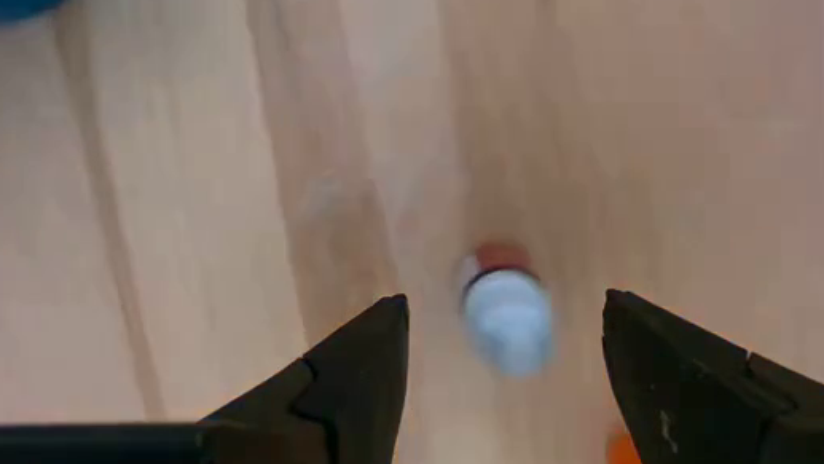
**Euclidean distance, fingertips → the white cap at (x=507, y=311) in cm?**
0.3 cm

